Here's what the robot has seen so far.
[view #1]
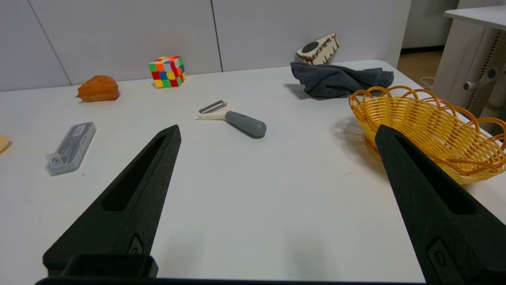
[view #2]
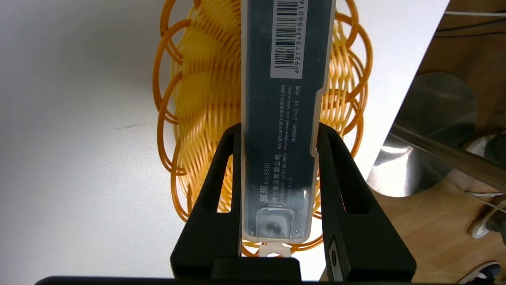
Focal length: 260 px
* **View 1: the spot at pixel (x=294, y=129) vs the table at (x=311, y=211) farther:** the spot at pixel (x=294, y=129)
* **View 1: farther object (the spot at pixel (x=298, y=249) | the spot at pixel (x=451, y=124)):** the spot at pixel (x=451, y=124)
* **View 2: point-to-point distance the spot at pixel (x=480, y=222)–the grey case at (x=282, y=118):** 175.3 centimetres
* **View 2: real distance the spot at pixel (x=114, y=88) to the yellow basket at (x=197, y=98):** 6.1 centimetres
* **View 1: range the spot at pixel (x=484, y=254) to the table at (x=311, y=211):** 20.3 centimetres
